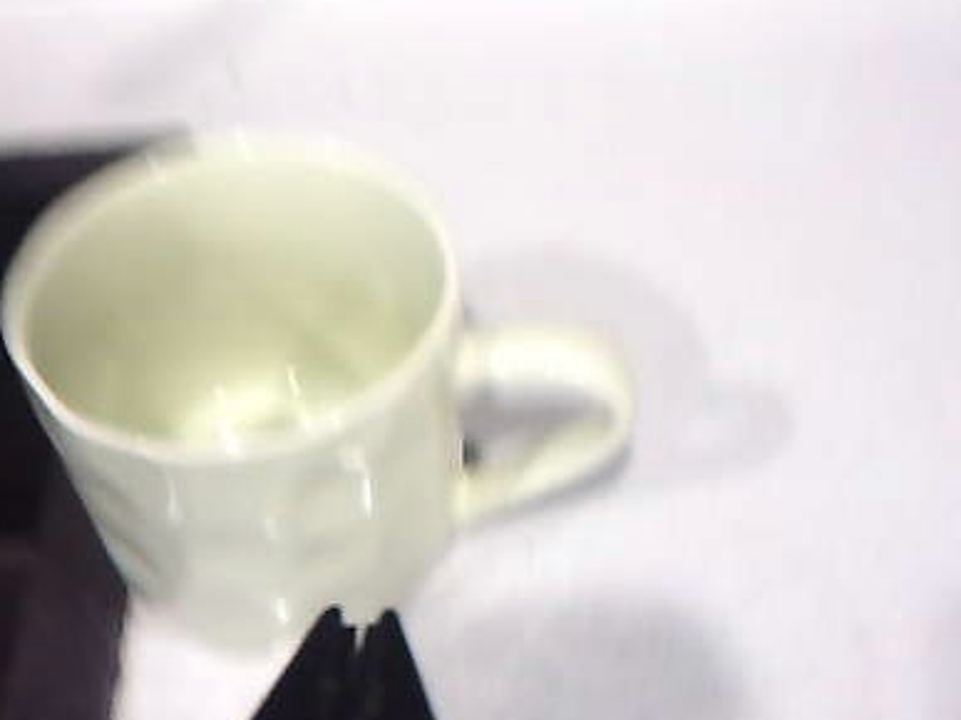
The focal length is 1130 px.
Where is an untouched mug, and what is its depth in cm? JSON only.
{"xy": [247, 358], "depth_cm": 29.8}
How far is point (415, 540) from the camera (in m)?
0.256
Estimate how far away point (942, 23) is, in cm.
45.3
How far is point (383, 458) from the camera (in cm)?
22.2
